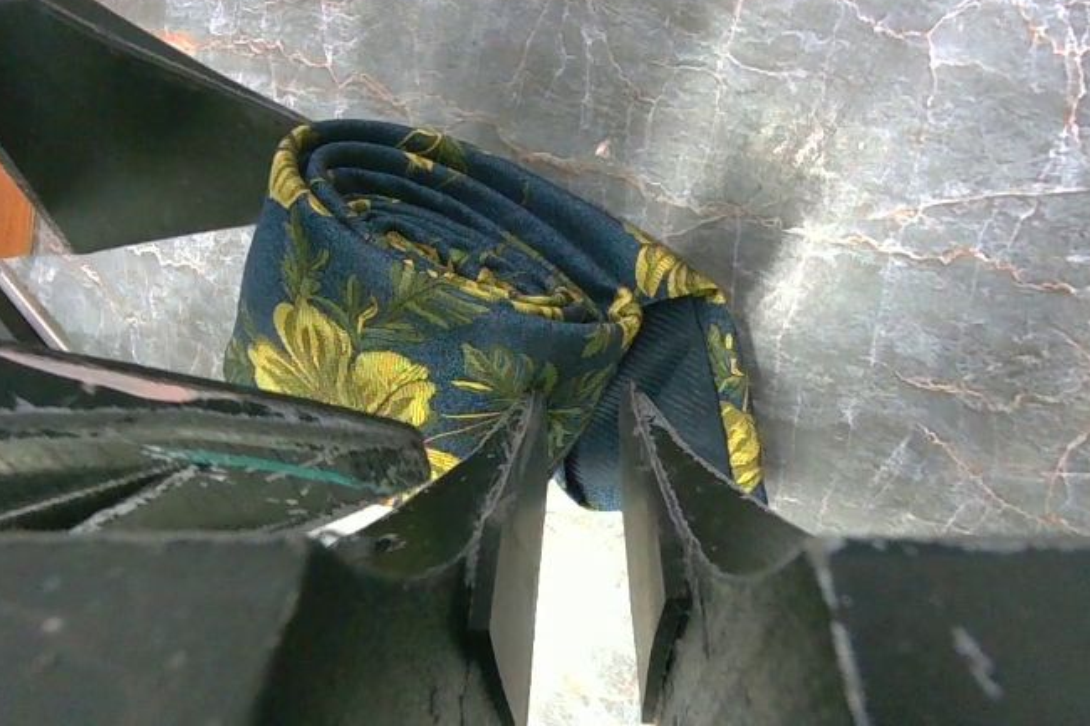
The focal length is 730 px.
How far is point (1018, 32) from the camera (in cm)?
13.1
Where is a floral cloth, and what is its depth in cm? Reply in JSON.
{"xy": [453, 290], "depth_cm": 13.4}
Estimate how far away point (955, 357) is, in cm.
14.4
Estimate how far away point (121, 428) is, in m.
0.092
